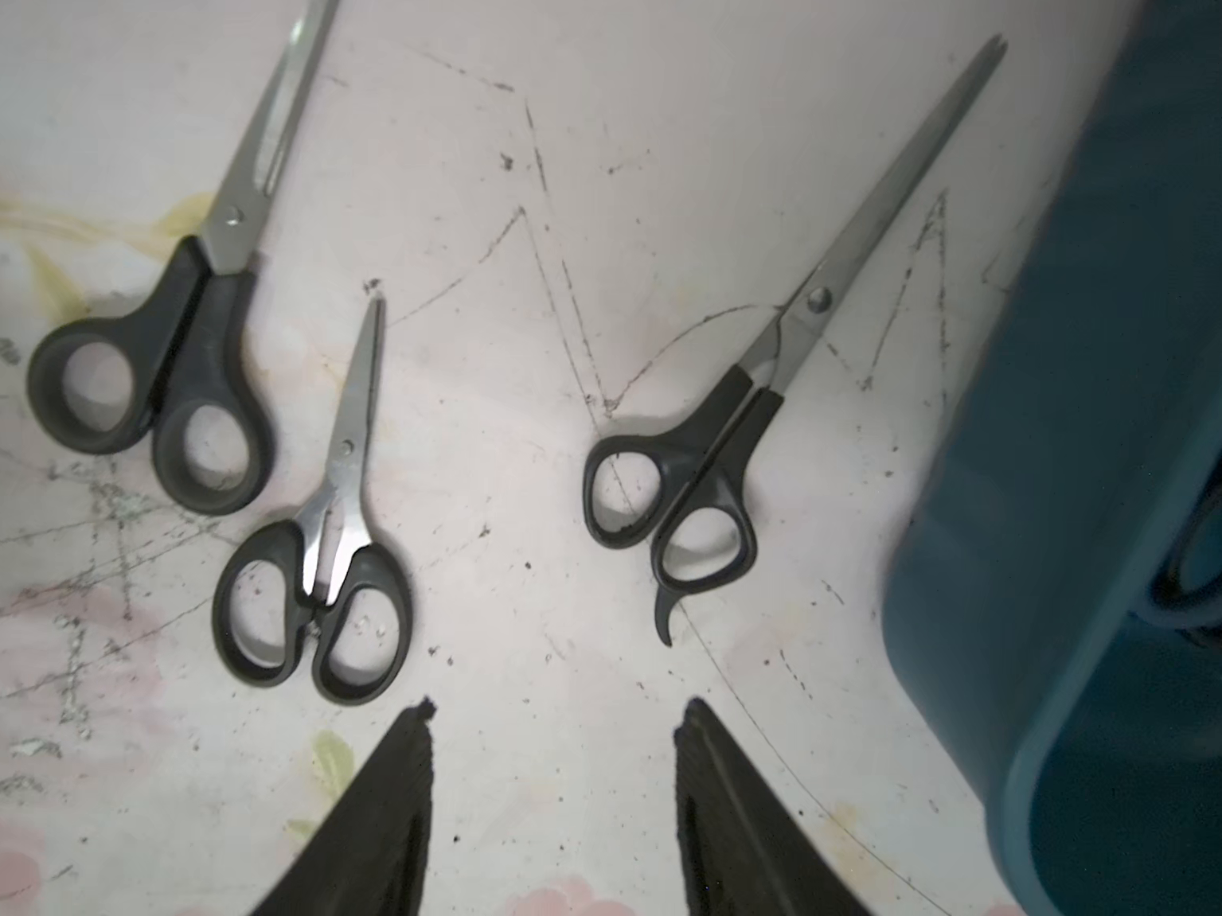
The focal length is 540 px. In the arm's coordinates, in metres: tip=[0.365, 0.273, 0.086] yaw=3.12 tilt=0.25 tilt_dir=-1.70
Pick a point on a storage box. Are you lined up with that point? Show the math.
Storage box: at (1115, 376)
Spot straight below the gripper: (546, 555)
Error right in the image: about 0.108 m
Error up in the image: about 0.057 m
Image right, in the arm's axes = (cos(yaw), sin(yaw)) = (cos(3.12), sin(3.12)) = (-1.000, 0.022)
Image up, in the arm's axes = (-sin(yaw), cos(yaw)) = (-0.022, -1.000)
Move = error right * image right + error up * image up = 0.108 * (-1.000, 0.022) + 0.057 * (-0.022, -1.000) = (-0.109, -0.055) m
New position = tip + move = (0.365, 0.273) + (-0.109, -0.055) = (0.256, 0.218) m
Distance to move = sqrt((-0.109)^2 + (-0.055)^2) = 0.122 m
Lined up (within 0.02 m)? 0.122 >= 0.02, so no
